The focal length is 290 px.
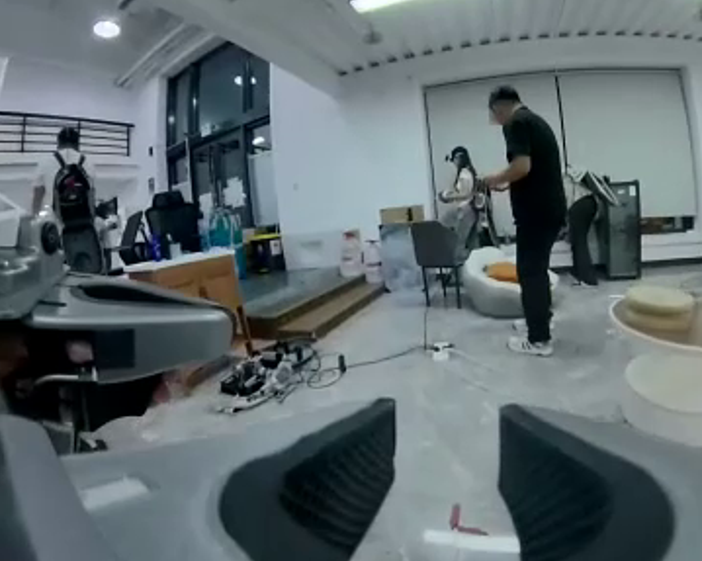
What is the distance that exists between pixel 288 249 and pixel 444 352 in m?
3.36

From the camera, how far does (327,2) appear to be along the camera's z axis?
2.09 meters

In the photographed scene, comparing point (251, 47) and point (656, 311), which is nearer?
point (656, 311)

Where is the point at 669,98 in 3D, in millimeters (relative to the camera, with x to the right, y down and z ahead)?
(3733, -2264, 1856)

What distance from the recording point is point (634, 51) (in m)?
1.82

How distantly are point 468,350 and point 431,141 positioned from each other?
114.99 inches

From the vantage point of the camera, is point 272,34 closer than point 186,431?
No

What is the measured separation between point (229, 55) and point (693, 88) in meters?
7.66

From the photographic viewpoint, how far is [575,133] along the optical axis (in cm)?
261.2

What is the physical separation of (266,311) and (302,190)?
2339 mm

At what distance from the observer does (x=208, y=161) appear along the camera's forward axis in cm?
568.7

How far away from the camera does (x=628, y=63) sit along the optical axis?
192.9 centimetres

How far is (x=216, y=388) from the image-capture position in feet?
5.91

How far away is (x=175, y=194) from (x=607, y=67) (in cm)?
521.2

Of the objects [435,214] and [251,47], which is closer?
[251,47]

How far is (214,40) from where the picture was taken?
4.88 metres

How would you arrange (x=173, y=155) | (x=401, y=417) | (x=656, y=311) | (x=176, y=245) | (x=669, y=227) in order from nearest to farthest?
(x=656, y=311), (x=401, y=417), (x=176, y=245), (x=669, y=227), (x=173, y=155)

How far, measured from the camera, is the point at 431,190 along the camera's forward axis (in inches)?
139.17

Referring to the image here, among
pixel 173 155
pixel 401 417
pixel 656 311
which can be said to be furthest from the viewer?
pixel 173 155

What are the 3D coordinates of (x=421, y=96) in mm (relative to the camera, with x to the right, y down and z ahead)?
(790, -2356, 3320)

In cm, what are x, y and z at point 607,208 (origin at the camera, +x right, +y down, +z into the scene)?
(248.6, -70.6, 215.6)

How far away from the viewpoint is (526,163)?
121.4 centimetres

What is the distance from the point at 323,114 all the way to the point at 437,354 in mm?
3707
